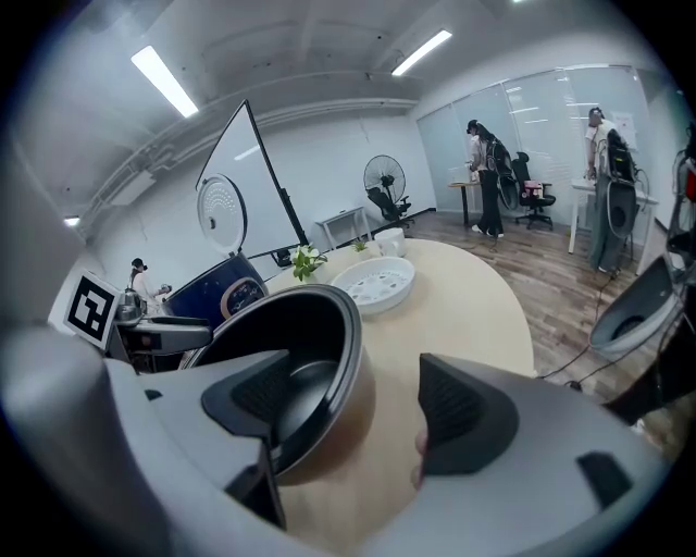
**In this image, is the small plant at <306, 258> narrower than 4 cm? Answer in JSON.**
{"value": false}

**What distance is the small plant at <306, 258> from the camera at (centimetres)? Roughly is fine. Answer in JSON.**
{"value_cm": 48}

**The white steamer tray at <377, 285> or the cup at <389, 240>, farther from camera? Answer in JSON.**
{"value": "cup"}

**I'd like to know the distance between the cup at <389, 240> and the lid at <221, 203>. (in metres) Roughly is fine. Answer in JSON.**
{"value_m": 0.55}

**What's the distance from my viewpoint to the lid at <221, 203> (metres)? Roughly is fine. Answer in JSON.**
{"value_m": 0.40}

